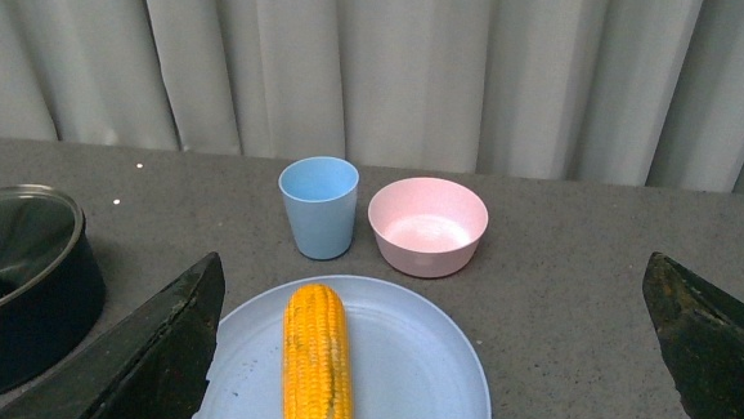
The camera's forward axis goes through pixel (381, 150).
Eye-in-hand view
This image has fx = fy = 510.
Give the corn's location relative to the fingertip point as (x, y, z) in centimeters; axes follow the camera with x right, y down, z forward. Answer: (-5.4, 11.6, 26.6)
